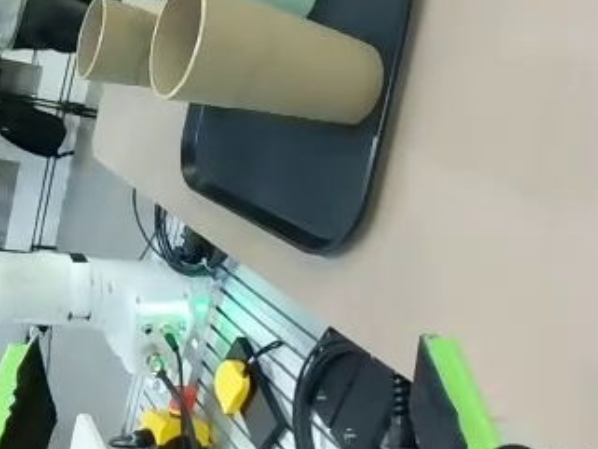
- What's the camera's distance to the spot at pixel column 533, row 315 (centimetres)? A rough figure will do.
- The spot at pixel column 533, row 315 sits about 37 cm away.
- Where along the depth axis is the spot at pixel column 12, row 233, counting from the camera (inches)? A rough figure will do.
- Estimated at 167 in.
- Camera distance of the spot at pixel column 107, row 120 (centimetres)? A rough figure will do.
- I'd say 107 cm.
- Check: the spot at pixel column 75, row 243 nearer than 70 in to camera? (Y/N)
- N.
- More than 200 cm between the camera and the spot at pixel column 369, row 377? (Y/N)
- N.
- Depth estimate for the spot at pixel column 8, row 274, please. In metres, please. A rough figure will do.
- Close to 0.87 m.
